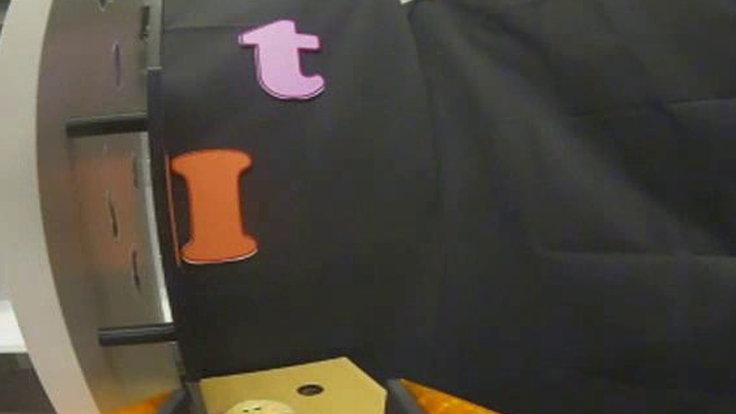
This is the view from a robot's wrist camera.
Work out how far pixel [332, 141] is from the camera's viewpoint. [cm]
107.0 cm from the camera.

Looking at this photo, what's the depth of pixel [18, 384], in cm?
About 56.1 cm.

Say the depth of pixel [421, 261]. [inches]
That's 45.9 in.

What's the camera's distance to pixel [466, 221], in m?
I'd say 1.163 m.

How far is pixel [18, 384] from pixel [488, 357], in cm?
Just about 116.5 cm.

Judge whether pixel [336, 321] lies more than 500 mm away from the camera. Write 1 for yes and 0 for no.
1

